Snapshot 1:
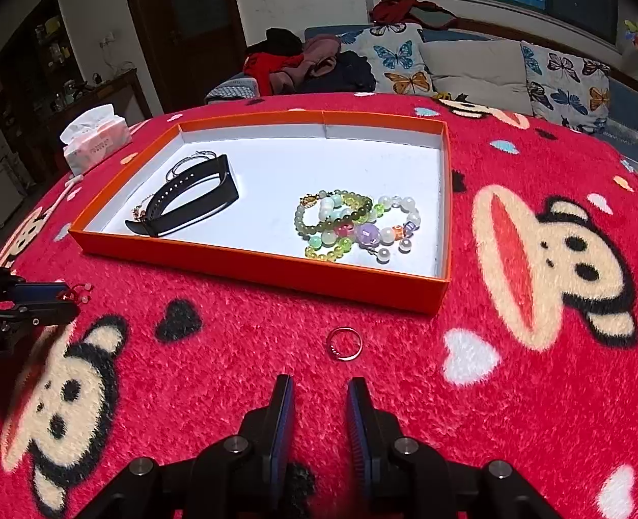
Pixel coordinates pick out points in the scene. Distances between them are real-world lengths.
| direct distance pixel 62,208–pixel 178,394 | 38.8 centimetres. |
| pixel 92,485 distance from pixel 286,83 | 150.4 centimetres. |
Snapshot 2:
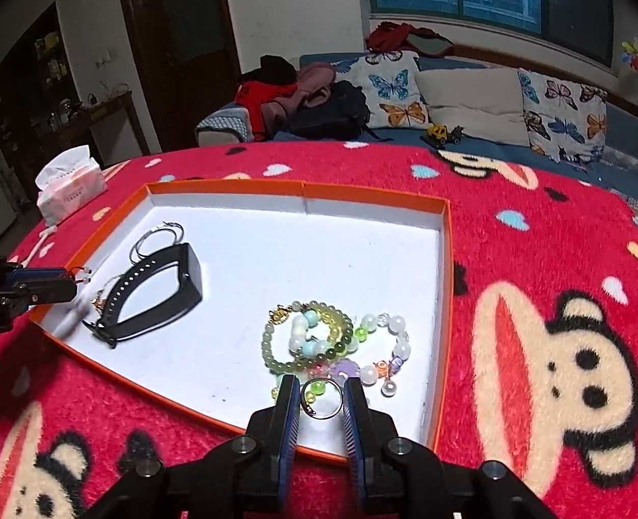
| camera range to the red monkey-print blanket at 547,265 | 20.1 centimetres. |
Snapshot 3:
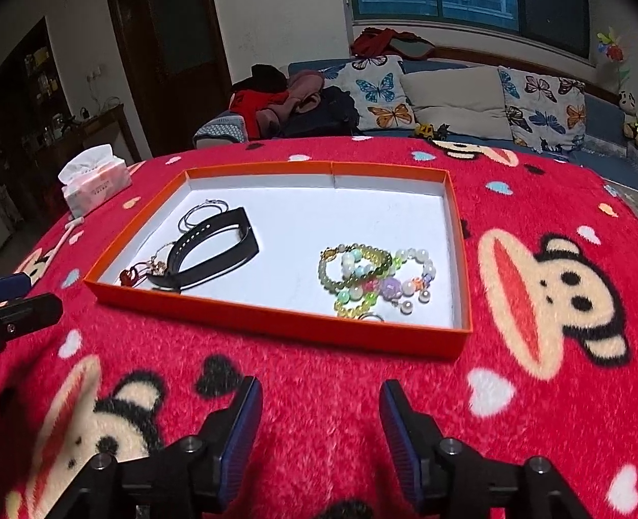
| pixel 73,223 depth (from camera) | 39.3 centimetres. |
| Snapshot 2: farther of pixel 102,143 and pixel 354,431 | Pixel 102,143. |
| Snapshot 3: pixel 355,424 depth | 14.7 centimetres. |
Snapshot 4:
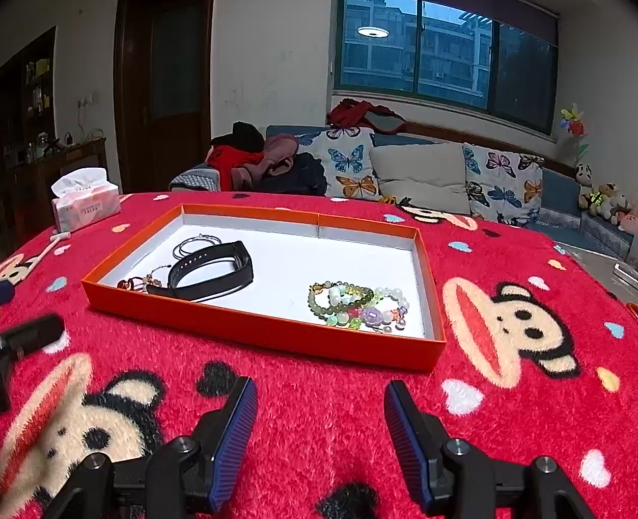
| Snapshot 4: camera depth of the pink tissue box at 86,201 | 41.0 centimetres. |
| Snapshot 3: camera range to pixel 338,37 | 159.1 centimetres. |
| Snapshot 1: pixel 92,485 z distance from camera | 9.8 centimetres. |
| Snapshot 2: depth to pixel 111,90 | 191.6 centimetres. |
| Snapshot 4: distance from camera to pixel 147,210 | 48.0 centimetres. |
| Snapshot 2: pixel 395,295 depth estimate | 19.5 centimetres. |
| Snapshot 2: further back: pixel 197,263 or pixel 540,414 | Pixel 197,263. |
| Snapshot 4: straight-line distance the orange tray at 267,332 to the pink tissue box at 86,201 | 43.5 centimetres. |
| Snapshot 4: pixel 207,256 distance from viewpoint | 30.2 centimetres. |
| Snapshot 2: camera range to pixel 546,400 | 12.9 centimetres. |
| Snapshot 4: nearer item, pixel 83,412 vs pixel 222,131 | Pixel 83,412. |
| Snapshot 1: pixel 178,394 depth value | 13.8 centimetres. |
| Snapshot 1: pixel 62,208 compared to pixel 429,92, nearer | Pixel 62,208. |
